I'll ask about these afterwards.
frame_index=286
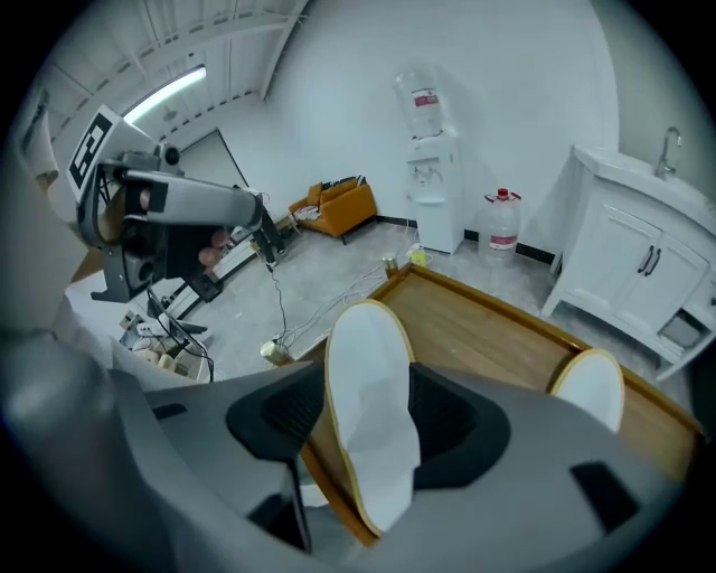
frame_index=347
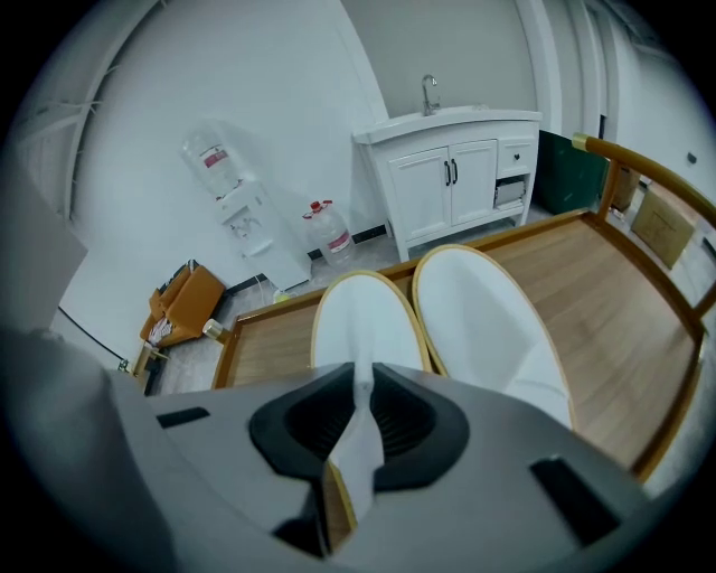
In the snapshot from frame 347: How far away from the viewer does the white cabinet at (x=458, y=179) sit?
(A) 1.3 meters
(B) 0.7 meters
B
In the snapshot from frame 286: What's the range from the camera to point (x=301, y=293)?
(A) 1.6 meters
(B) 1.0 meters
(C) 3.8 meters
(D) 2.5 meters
A
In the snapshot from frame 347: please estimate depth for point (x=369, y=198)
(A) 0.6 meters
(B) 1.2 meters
B
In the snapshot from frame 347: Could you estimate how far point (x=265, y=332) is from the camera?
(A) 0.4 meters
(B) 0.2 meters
B
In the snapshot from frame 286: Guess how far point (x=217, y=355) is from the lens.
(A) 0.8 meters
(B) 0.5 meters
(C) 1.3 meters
C
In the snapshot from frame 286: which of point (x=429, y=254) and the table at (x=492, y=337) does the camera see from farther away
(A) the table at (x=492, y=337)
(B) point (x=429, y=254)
B
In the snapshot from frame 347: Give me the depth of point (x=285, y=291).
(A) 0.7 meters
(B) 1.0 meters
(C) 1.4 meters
C
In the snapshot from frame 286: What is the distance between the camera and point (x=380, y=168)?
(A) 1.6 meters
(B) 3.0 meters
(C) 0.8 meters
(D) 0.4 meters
A
